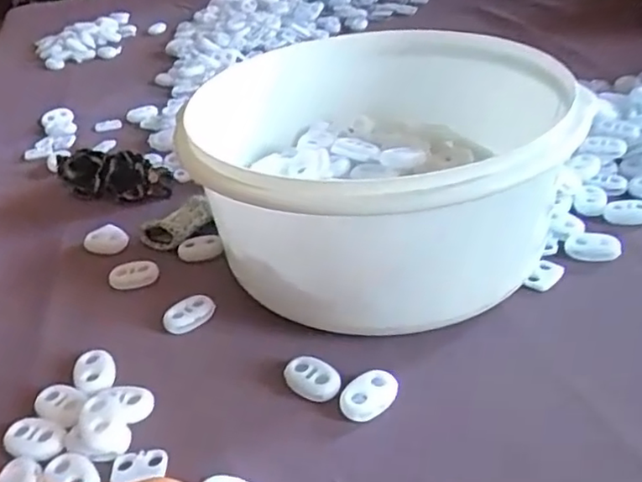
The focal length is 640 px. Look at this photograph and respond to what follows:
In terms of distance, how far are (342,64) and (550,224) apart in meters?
0.130

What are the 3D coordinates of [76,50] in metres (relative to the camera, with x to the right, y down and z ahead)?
(-0.233, -0.181, 0.610)

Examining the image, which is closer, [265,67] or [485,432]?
[485,432]

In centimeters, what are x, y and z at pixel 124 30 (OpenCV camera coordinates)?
(-20.2, -21.6, 65.6)

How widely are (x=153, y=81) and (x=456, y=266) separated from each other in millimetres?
384

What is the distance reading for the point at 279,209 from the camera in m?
0.209

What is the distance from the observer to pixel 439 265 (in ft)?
0.730

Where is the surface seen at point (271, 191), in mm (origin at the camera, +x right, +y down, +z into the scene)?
(-16, -17, 212)

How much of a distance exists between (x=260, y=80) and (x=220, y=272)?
102mm

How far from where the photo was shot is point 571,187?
1.026 feet

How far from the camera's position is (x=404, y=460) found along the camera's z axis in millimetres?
207

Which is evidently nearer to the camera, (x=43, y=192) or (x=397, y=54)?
(x=397, y=54)

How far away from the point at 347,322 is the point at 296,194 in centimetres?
6.3

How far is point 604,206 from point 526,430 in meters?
0.137

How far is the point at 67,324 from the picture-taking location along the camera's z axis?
11.13 inches

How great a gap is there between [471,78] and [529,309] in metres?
0.127

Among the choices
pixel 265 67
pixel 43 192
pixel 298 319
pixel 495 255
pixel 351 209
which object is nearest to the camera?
pixel 351 209

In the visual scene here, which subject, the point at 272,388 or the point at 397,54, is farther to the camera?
the point at 397,54

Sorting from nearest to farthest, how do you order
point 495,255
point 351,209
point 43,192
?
1. point 351,209
2. point 495,255
3. point 43,192

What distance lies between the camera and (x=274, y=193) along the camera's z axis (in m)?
0.211

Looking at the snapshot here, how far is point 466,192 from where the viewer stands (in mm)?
202

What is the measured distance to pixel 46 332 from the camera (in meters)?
0.282

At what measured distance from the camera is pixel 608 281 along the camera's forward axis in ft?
0.872
